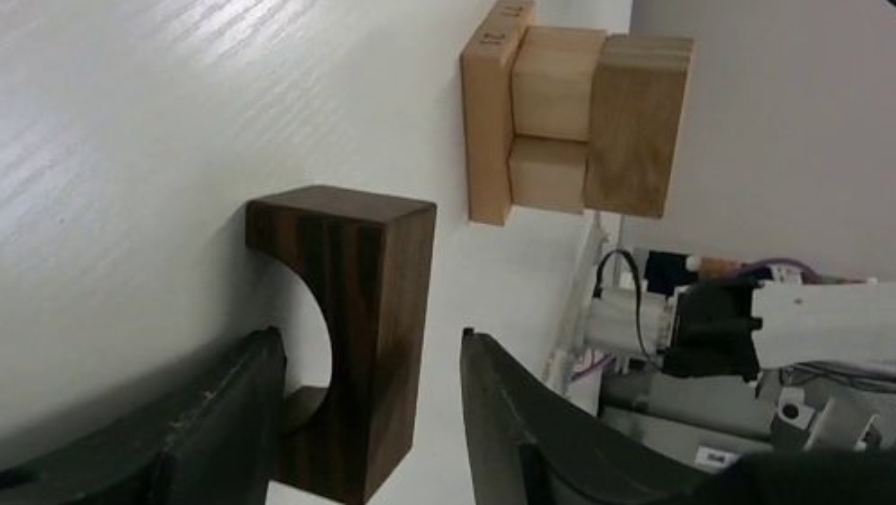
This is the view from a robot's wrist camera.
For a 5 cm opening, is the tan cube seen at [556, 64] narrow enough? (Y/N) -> Y
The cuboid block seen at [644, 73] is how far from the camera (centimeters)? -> 23.4 cm
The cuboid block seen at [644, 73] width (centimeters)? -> 3.0 cm
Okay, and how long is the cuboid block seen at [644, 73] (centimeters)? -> 6.4 cm
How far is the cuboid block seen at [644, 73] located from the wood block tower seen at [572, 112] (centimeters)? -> 3.0 cm
